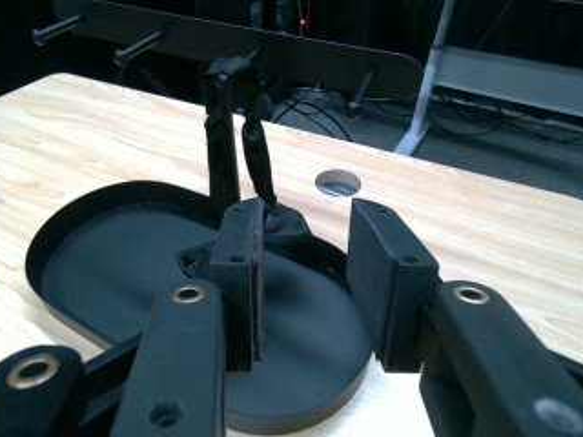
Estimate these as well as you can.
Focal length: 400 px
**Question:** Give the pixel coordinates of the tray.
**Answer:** (53, 246)

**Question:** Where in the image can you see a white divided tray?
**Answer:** no white divided tray visible

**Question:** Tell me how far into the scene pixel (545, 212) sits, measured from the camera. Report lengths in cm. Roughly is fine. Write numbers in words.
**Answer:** forty centimetres

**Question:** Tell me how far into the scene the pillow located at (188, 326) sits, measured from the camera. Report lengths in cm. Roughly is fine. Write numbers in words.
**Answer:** not visible

